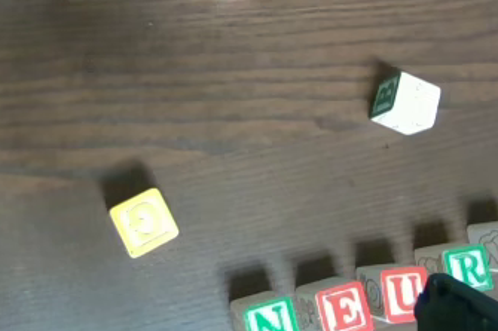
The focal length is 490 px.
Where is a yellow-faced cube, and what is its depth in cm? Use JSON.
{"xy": [144, 224], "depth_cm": 27.0}
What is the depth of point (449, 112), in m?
0.352
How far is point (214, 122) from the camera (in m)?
0.320
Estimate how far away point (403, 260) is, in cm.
32.3
